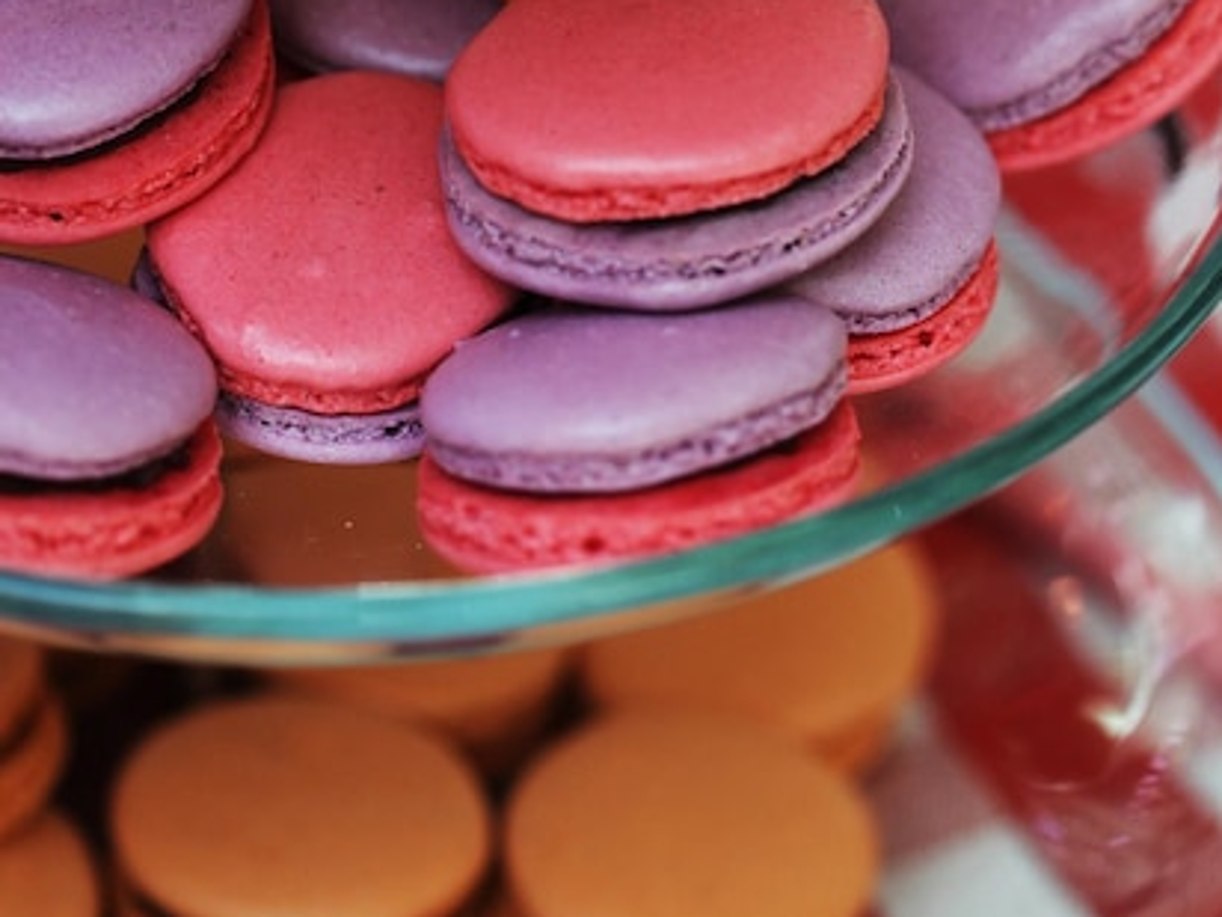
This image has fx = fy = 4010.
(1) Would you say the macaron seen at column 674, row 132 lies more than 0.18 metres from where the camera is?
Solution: yes
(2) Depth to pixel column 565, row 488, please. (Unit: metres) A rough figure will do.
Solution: 0.38
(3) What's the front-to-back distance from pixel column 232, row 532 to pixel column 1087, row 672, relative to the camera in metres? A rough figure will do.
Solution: 0.13
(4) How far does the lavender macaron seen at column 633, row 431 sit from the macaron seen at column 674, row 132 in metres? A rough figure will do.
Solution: 0.03
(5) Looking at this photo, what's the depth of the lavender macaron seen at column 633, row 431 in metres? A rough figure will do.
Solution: 0.38
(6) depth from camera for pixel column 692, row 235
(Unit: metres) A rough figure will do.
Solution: 0.39
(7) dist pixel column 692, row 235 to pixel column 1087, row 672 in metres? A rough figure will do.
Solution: 0.15
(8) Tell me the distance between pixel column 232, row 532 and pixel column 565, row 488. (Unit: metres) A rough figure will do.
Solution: 0.04
